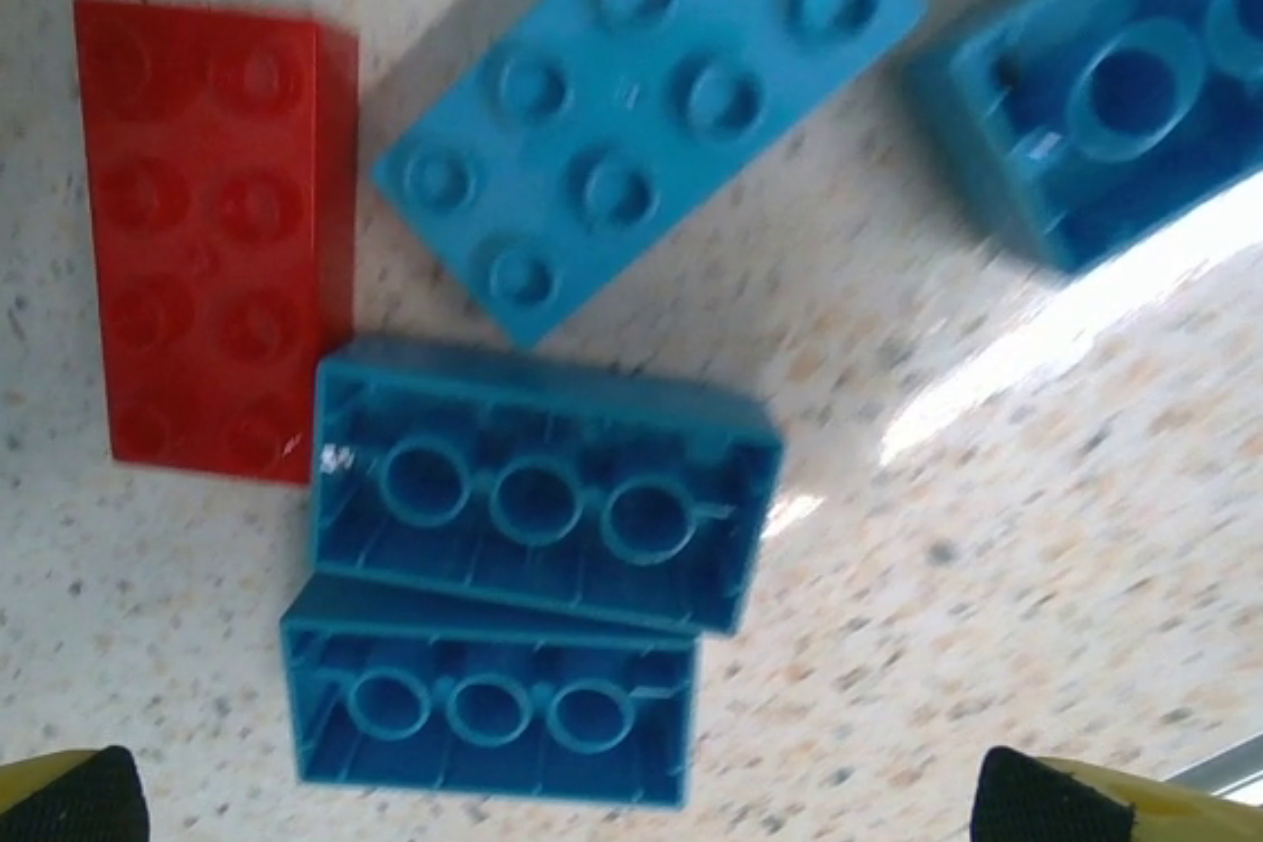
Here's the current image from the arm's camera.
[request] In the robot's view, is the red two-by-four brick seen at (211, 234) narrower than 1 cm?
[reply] no
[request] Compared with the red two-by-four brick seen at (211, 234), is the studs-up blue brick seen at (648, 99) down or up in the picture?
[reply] up
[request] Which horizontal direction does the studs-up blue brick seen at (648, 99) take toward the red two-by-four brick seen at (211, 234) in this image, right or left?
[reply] left
